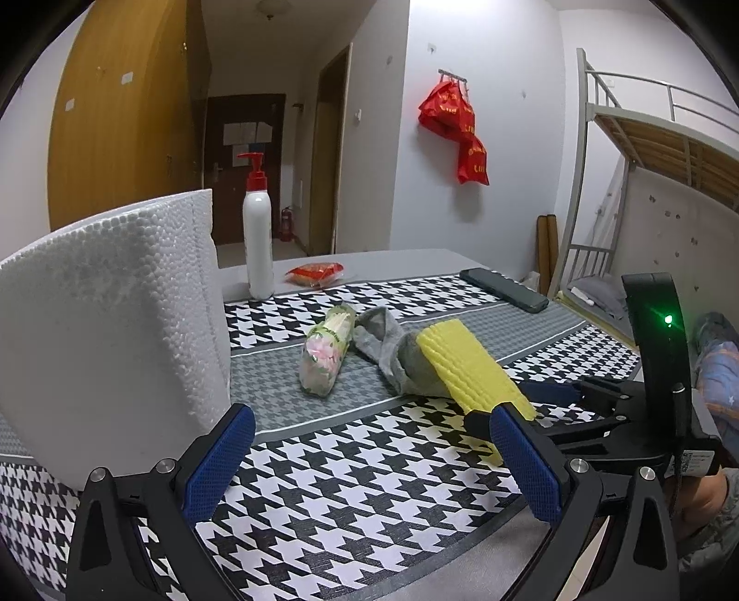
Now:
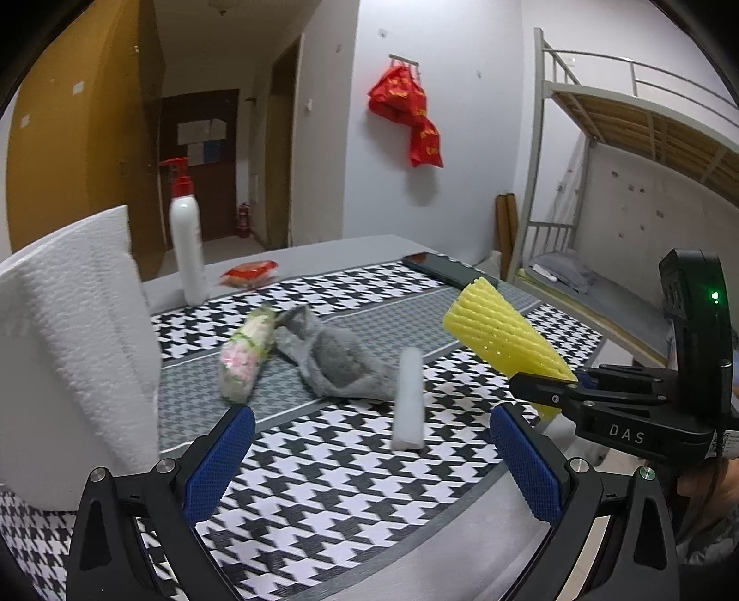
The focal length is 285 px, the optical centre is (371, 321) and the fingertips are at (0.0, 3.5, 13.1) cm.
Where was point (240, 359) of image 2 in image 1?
[327, 352]
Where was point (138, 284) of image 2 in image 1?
[217, 269]
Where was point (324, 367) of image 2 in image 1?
[409, 367]
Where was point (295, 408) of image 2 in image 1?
[377, 403]
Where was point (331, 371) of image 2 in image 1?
[416, 371]
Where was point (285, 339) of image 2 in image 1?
[363, 338]
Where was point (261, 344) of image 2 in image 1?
[344, 340]
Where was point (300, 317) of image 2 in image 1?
[379, 318]
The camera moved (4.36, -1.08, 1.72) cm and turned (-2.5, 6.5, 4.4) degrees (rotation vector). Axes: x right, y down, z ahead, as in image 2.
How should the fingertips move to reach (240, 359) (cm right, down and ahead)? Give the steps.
In image 1: (327, 352)
Lens distortion: too large to triangulate
Depth: about 20.6 cm
Right of the camera: about -10.3 cm
Down from the camera: about 3.0 cm
Offset = (right, down, depth) - fingertips = (-10.3, 3.0, 20.6) - (0.0, 3.5, 13.1) = (-10.3, -0.5, 7.5) cm
Between the fingers? no
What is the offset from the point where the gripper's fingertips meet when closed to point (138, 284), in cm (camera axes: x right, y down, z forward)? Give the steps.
In image 1: (217, 269)
Lens distortion: too large to triangulate
Depth: about 19.3 cm
Right of the camera: about -21.3 cm
Down from the camera: about -3.4 cm
Offset = (right, down, depth) - fingertips = (-21.3, -3.4, 19.3) - (0.0, 3.5, 13.1) = (-21.3, -6.9, 6.2) cm
Between the fingers? no
